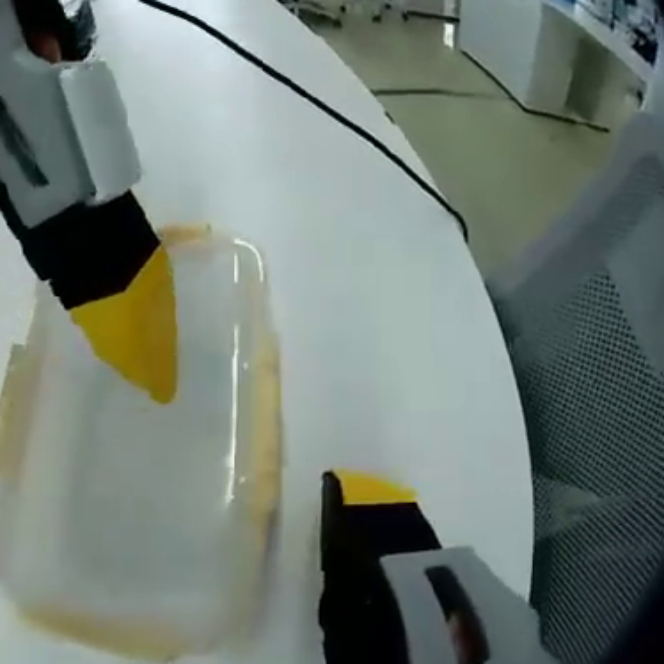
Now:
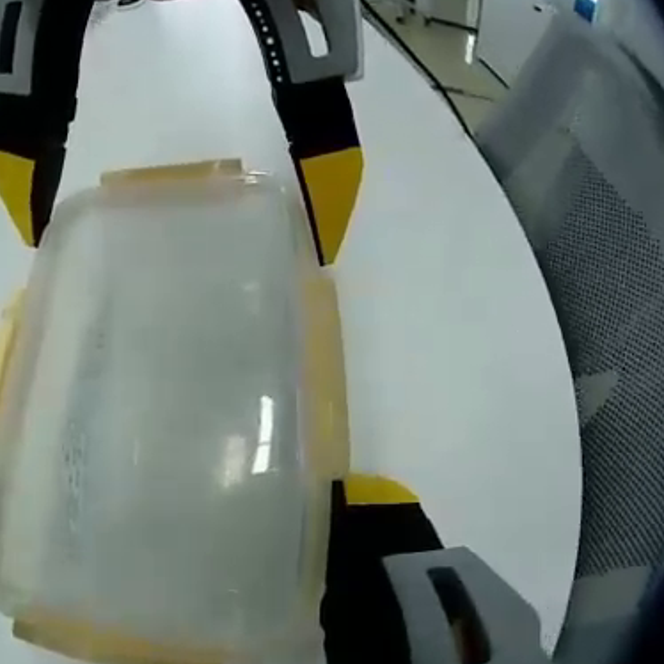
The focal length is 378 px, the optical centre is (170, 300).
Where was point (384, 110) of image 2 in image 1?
[371, 268]
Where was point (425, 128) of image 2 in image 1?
[424, 293]
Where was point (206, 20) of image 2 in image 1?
[151, 99]
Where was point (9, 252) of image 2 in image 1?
out of view
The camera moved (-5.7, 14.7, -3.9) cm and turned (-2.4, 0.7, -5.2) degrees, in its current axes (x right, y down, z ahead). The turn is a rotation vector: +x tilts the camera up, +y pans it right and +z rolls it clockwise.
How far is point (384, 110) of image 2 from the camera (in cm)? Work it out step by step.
Match in image 1: (371, 268)
Lens distortion: too large to triangulate
Depth by eye ≈ 26.0 cm
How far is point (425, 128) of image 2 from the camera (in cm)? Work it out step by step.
Match in image 1: (424, 293)
Lens distortion: too large to triangulate
Depth by eye ≈ 24.0 cm
